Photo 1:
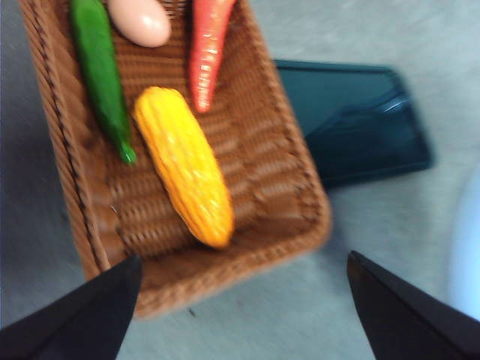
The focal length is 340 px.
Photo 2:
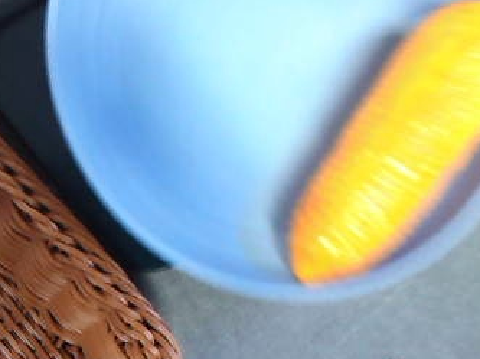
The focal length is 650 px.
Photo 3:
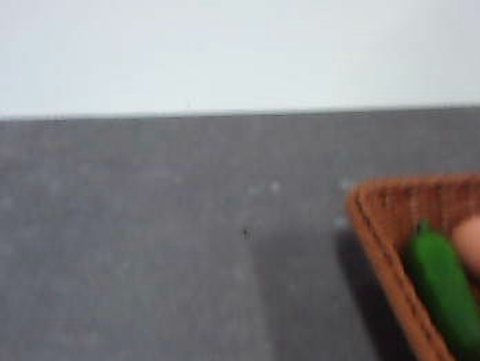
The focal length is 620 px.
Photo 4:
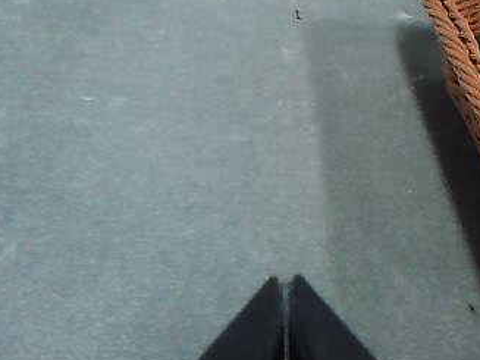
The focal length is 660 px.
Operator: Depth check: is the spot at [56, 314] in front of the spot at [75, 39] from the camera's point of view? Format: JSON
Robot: {"answer": true}
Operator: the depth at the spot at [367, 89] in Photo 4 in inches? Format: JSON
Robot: {"answer_in": 15.5}
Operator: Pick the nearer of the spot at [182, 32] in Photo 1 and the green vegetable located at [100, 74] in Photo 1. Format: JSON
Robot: {"answer": "green vegetable located at [100, 74] in Photo 1"}
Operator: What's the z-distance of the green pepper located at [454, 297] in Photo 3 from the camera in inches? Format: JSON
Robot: {"answer_in": 13.9}
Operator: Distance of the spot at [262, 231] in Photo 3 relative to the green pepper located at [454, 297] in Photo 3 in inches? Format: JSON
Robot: {"answer_in": 7.3}
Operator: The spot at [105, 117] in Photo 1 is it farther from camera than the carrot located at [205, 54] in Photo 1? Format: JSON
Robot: {"answer": false}
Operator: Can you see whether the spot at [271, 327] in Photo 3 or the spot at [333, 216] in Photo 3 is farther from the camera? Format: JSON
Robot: {"answer": "spot at [333, 216] in Photo 3"}
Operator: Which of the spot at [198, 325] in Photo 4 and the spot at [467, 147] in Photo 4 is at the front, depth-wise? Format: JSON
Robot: {"answer": "spot at [198, 325] in Photo 4"}
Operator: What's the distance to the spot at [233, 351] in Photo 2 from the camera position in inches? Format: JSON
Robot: {"answer_in": 13.0}
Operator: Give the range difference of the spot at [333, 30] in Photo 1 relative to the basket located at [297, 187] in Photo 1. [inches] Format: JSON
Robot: {"answer_in": 7.4}
